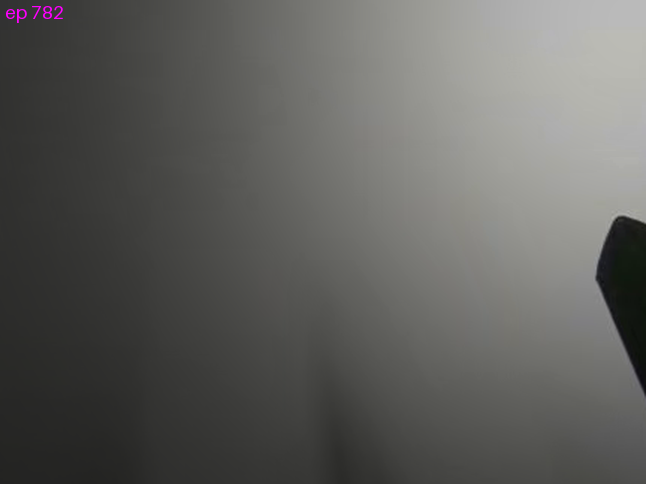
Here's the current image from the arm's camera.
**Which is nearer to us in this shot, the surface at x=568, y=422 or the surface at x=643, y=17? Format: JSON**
{"answer": "surface at x=568, y=422"}

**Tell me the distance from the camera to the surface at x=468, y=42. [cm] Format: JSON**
{"answer_cm": 40.2}

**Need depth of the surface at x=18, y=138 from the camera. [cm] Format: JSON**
{"answer_cm": 31.4}

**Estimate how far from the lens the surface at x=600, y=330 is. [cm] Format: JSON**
{"answer_cm": 27.3}

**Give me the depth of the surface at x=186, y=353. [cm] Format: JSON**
{"answer_cm": 24.6}

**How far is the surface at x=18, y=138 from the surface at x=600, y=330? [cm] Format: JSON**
{"answer_cm": 19.0}

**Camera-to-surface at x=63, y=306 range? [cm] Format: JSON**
{"answer_cm": 25.3}

